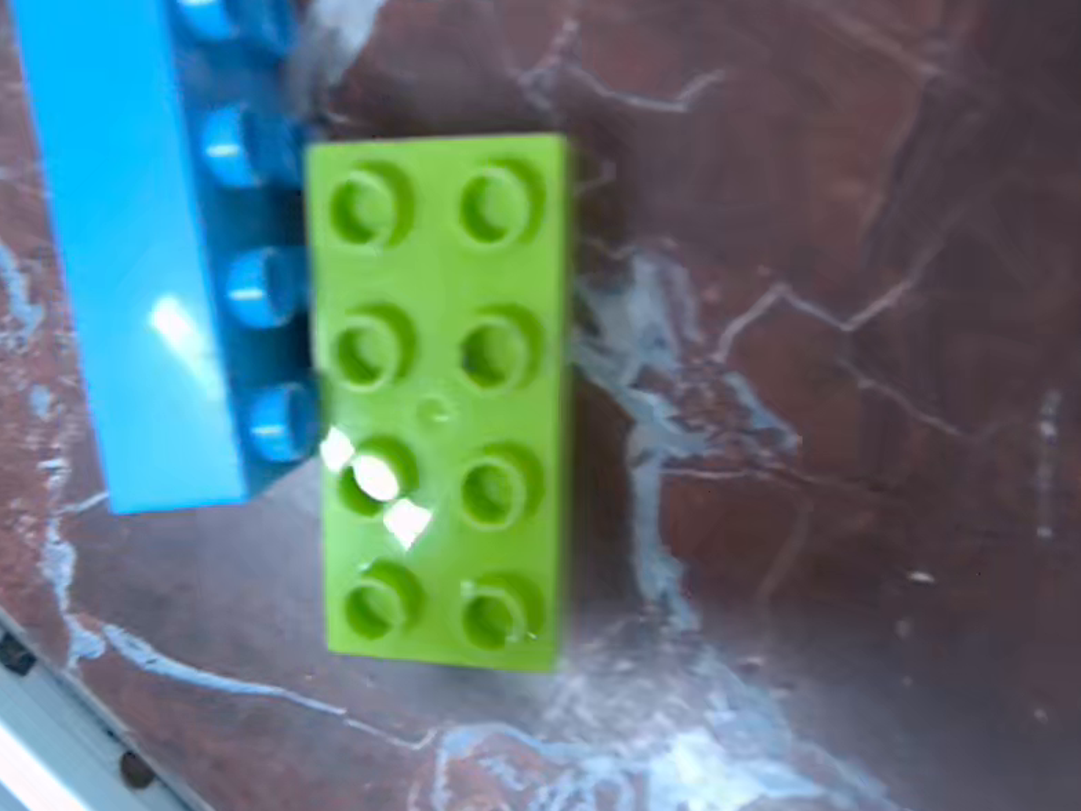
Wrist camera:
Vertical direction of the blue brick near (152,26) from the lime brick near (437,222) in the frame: up
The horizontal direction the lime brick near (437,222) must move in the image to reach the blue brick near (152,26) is left.
